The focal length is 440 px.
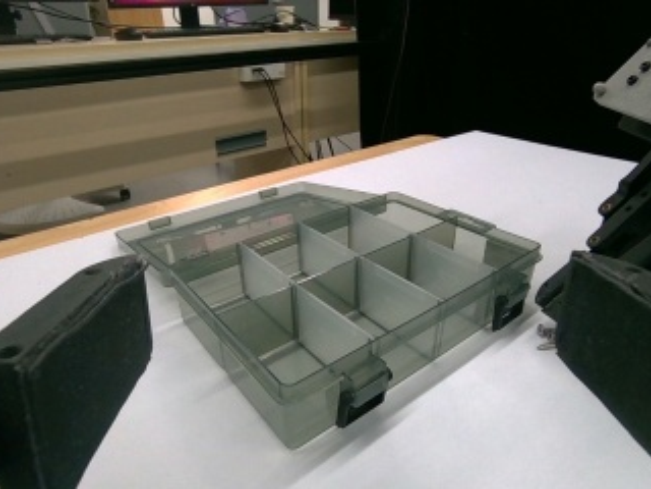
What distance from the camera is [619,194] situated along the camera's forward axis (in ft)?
0.85

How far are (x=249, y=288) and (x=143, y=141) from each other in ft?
3.98

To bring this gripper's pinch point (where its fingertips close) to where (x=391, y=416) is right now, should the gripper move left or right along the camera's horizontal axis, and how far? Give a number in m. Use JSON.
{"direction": "right", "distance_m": 0.027}

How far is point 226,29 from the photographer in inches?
62.08

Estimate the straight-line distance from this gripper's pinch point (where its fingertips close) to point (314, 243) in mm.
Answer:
191

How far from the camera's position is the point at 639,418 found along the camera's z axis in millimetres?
77

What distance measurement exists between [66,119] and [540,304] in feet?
4.27

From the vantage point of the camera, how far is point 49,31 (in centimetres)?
163.7

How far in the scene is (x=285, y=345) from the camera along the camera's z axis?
258 mm

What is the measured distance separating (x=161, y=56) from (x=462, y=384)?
45.70 inches

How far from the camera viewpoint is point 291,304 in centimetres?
24.9

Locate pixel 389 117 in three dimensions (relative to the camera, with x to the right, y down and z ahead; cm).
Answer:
(22.8, -45.6, 159.5)

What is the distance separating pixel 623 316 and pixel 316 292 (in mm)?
190

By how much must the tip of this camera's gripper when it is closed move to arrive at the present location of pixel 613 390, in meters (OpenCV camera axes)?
(0.048, 0.019, -0.032)

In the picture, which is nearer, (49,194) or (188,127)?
(49,194)

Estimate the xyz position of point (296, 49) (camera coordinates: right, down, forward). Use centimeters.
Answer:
(-9.5, -62.0, 140.2)

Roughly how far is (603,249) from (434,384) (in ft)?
0.42

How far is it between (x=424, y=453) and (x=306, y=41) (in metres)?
1.46

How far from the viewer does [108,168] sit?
130.7 cm

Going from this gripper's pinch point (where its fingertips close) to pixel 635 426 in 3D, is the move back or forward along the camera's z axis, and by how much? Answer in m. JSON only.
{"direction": "back", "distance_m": 0.037}

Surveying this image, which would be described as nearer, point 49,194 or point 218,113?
point 49,194

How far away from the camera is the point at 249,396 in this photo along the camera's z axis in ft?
0.71

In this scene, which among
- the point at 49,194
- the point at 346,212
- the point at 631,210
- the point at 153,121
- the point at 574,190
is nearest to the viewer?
the point at 631,210

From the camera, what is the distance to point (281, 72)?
152.9 cm

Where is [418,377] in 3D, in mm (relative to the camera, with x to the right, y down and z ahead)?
(49, 71, 236)

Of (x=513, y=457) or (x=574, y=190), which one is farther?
(x=574, y=190)

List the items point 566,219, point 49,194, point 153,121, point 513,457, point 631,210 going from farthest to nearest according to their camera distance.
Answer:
point 153,121 > point 49,194 > point 566,219 > point 631,210 > point 513,457
